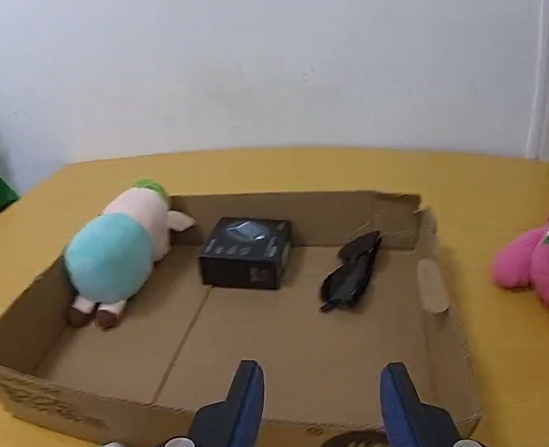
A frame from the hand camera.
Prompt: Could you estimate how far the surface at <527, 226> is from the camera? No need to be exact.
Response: 0.56 m

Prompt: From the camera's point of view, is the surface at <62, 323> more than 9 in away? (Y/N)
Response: Y

